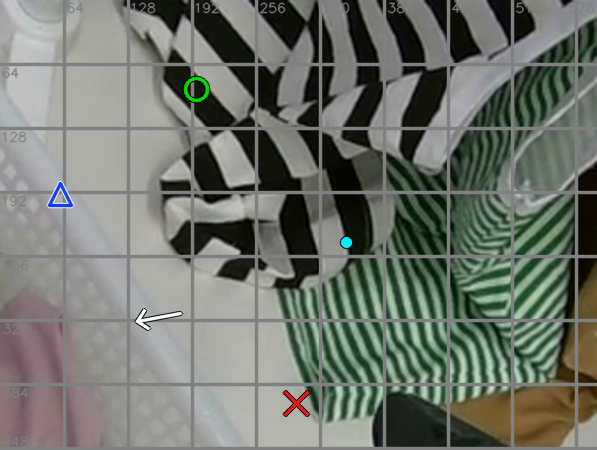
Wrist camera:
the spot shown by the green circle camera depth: 0.61 m
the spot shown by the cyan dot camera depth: 0.58 m
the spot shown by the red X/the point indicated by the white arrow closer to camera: The point indicated by the white arrow
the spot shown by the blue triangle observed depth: 0.42 m
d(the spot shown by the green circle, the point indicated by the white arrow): 0.24 m
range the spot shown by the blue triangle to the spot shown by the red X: 0.22 m
